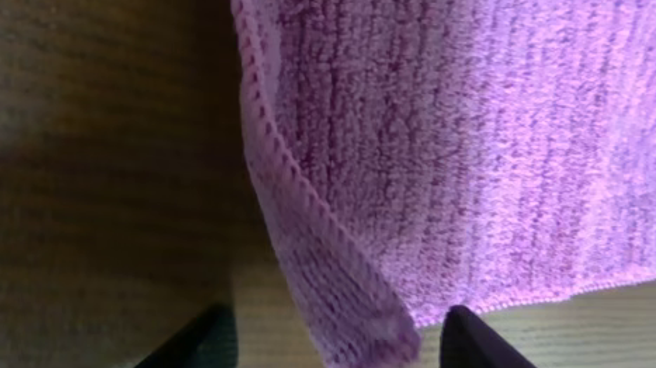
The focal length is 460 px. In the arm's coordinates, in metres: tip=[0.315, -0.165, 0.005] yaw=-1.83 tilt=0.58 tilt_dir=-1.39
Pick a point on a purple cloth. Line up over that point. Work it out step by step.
Purple cloth: pixel (510, 87)
Going straight down, the gripper lands at: (330, 327)
Gap right in the picture ≈ 0.054 m
Gap up in the picture ≈ 0.049 m
Picture right, in the arm's axes = (cos(yaw), sin(yaw)) = (cos(-1.83), sin(-1.83)) = (-0.256, -0.967)
Picture up, in the arm's axes = (-sin(yaw), cos(yaw)) = (0.967, -0.256)
Move = gap right · picture right + gap up · picture up = 0.054 · (-0.256, -0.967) + 0.049 · (0.967, -0.256) = (0.034, -0.065) m
New position = tip + move = (0.315, -0.165) + (0.034, -0.065) = (0.349, -0.230) m
Length of the move = √(0.034² + (-0.065)²) = 0.073 m
Already lined up (within 0.02 m)? 0.073 ≥ 0.02, so no
